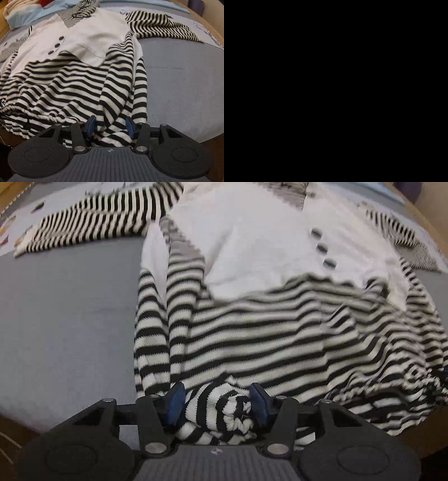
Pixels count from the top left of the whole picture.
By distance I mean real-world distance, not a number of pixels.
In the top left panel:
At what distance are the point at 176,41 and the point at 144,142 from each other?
37.5 centimetres

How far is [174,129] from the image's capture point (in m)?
0.076

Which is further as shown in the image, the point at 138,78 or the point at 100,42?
the point at 100,42

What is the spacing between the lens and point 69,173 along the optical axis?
3.7 cm

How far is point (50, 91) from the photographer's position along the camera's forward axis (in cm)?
18.0

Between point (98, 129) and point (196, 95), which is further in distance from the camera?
point (196, 95)

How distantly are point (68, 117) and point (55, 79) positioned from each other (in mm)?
90

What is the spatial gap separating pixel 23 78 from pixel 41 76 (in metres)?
0.070

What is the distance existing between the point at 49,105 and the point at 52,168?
0.162 meters

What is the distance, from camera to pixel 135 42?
24.0 centimetres

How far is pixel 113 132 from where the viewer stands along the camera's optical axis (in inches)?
5.80

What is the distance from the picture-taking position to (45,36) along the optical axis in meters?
0.334

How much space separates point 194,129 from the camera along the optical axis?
6.18 inches

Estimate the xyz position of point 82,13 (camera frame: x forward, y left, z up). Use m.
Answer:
(0.400, 0.145, 0.412)

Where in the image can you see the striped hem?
(115,130)

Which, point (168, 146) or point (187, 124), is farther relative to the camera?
point (187, 124)

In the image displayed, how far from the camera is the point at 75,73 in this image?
21.2 cm

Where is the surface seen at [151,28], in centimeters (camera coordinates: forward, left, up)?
(31.2, -14.8, 24.6)
